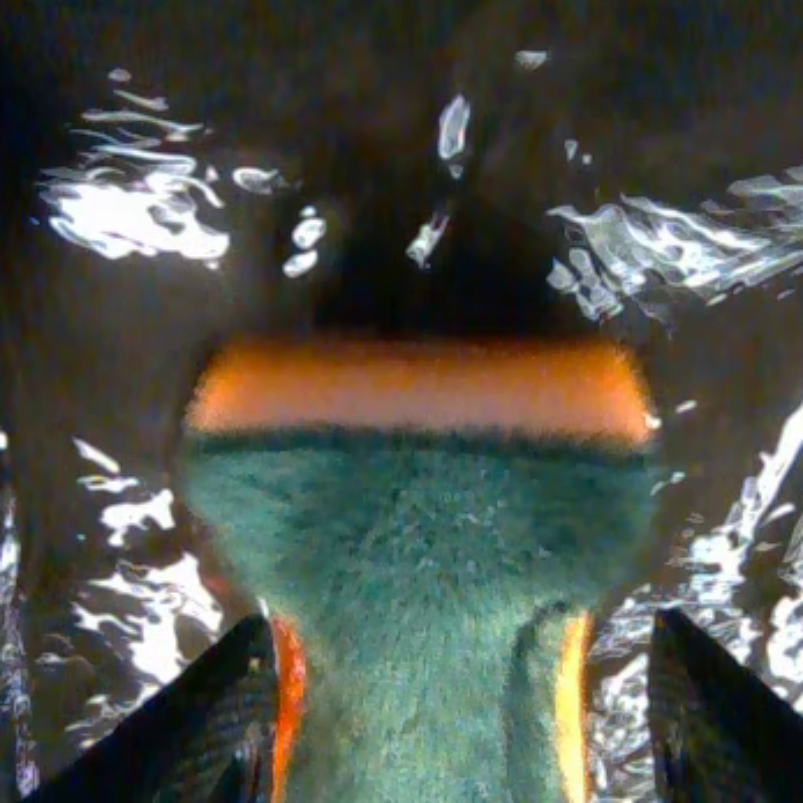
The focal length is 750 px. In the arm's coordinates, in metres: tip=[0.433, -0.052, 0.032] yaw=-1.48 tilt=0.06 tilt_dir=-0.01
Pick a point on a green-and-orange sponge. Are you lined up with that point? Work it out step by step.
Green-and-orange sponge: at (422, 526)
Going straight down, the gripper lands at: (461, 653)
Gap right in the image ≈ -0.004 m
Gap up in the image ≈ 0.018 m
Image right, in the arm's axes = (cos(yaw), sin(yaw)) = (cos(-1.48), sin(-1.48)) = (0.091, -0.996)
Image up, in the arm's axes = (-sin(yaw), cos(yaw)) = (0.996, 0.091)
Move = gap right × image right + gap up × image up = -0.004 × (0.091, -0.996) + 0.018 × (0.996, 0.091) = (0.018, 0.006) m
Target = tip + move = (0.433, -0.052) + (0.018, 0.006) = (0.451, -0.046) m
Length of the move = √(0.018² + 0.006²) = 0.019 m
Lined up (within 0.02 m)? 0.019 < 0.02, so yes
